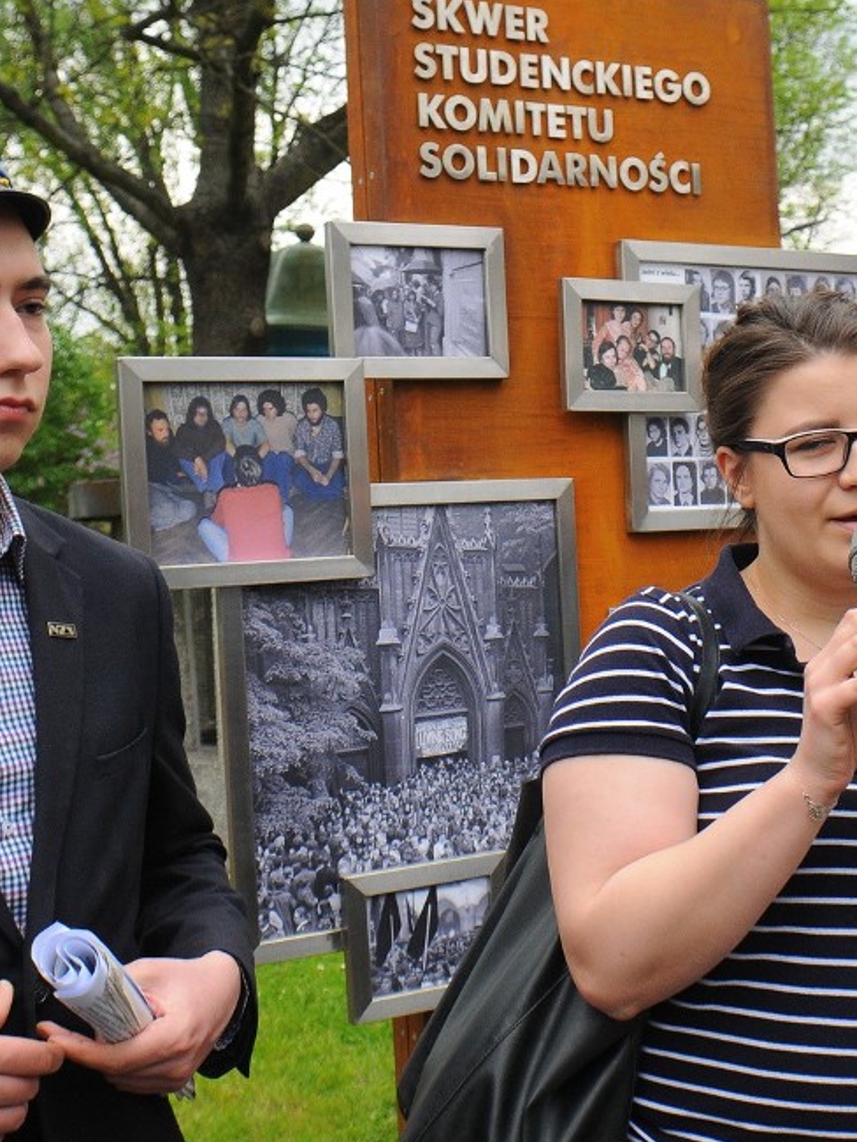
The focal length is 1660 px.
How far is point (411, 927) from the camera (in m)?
2.838
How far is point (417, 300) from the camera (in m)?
2.797
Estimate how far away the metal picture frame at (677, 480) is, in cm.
316.0
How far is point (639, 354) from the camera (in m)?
3.043
